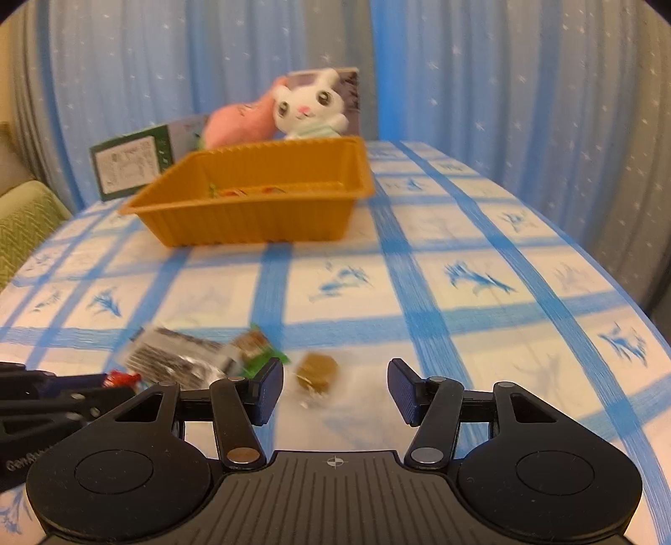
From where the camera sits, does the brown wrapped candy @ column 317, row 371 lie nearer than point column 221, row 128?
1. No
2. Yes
2
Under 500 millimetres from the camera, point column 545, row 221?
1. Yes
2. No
1
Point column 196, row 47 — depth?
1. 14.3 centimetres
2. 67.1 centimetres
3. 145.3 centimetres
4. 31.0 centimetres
2
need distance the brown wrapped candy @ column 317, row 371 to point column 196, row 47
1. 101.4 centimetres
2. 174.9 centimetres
1
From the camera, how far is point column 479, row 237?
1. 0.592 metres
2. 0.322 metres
2
